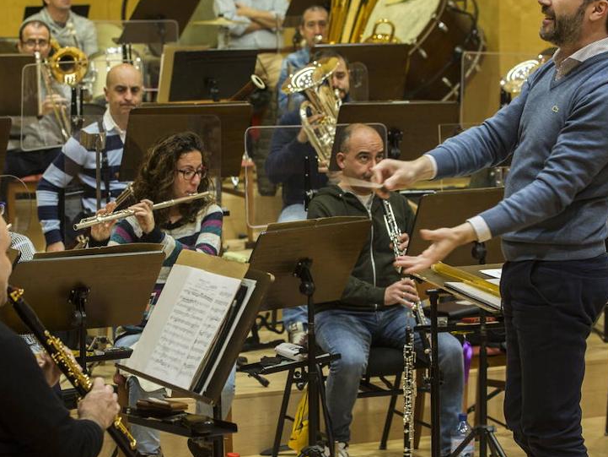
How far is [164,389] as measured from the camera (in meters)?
4.52

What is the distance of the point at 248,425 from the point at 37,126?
2264 mm

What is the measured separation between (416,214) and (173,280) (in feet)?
5.07

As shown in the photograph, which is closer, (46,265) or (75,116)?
(46,265)

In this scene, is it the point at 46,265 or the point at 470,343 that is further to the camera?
the point at 470,343

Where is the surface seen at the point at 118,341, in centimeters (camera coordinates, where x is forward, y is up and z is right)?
(466, -40, -65)

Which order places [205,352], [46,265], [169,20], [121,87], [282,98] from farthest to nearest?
[169,20] → [282,98] → [121,87] → [46,265] → [205,352]

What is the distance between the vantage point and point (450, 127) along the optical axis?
228 inches

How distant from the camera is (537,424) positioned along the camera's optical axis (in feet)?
10.1

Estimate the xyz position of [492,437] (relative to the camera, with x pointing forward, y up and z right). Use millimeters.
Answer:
(4569, -711, 639)

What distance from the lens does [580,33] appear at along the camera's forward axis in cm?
299

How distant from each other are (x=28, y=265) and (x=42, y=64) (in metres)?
3.48

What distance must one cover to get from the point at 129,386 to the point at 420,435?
1326 mm

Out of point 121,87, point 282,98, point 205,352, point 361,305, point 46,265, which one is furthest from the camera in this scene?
point 282,98

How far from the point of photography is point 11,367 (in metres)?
2.50

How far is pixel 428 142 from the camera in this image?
593cm

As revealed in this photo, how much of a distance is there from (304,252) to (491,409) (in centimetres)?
175

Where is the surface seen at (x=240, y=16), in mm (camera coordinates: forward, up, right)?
(8953, 1417, -424)

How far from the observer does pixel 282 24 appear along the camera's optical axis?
8.83 meters

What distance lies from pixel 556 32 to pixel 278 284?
1581 mm

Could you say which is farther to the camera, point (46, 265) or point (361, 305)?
point (361, 305)

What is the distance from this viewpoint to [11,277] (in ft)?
12.1

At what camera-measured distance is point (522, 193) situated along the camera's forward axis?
288cm
